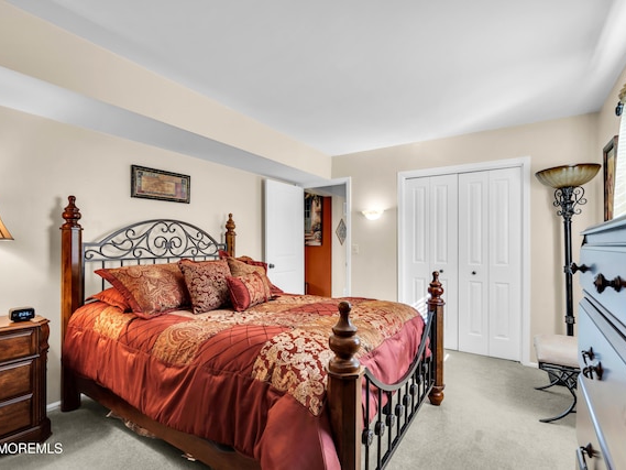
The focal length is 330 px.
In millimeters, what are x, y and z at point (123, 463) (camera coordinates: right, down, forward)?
(-1061, 1282, 1832)

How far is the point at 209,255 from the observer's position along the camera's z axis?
11.7ft

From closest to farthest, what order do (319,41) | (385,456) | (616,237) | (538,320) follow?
(616,237), (385,456), (319,41), (538,320)

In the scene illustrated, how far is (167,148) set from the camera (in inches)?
123

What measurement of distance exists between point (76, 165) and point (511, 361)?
4.46 meters

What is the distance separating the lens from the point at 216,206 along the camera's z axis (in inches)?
146

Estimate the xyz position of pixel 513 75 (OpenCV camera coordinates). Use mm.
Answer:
(1494, -1192, 2522)

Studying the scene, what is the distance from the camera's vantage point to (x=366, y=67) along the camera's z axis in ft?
7.90

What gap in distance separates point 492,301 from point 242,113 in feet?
10.8

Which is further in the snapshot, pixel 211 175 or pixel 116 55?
pixel 211 175

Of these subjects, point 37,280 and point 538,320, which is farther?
point 538,320

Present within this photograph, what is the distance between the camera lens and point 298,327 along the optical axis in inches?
72.0

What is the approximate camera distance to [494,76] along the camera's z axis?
2.53 m

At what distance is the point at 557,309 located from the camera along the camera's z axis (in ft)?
11.0

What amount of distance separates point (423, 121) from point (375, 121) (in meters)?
0.48

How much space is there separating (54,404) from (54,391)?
0.09m

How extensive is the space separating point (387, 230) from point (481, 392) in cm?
208

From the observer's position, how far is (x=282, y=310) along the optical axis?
2368 mm

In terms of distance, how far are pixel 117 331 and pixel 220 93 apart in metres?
1.98

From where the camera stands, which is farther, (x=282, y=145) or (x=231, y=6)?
(x=282, y=145)

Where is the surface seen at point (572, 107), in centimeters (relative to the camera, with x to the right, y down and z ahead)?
(236, -116, 308)

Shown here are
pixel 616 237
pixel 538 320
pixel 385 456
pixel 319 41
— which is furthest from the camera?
pixel 538 320

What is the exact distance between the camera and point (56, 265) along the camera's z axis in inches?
97.1
